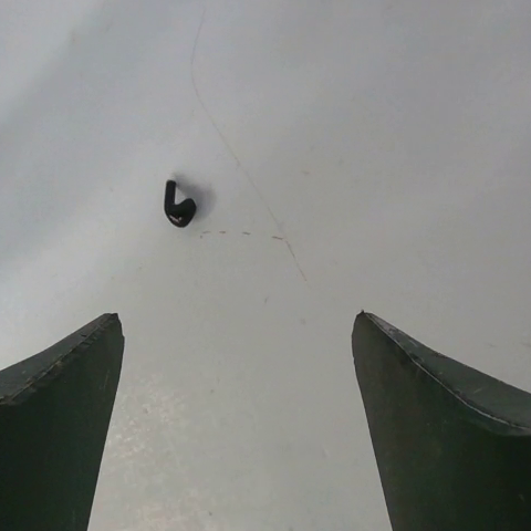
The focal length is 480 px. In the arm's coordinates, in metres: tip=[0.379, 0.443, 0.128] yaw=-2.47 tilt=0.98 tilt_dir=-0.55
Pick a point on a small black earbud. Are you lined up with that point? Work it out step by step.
Small black earbud: at (181, 210)
Going straight down, the gripper lands at: (337, 302)
Error right in the picture ≈ -0.089 m
Error up in the picture ≈ 0.053 m
Picture right, in the arm's axes = (cos(yaw), sin(yaw)) = (cos(-2.47), sin(-2.47)) = (-0.783, -0.622)
Picture up, in the arm's axes = (-sin(yaw), cos(yaw)) = (0.622, -0.783)
Move = error right × picture right + error up × picture up = -0.089 × (-0.783, -0.622) + 0.053 × (0.622, -0.783) = (0.103, 0.014) m
New position = tip + move = (0.379, 0.443) + (0.103, 0.014) = (0.482, 0.457) m
Length of the move = √(0.103² + 0.014²) = 0.104 m
Lined up (within 0.02 m)? 0.104 ≥ 0.02, so no
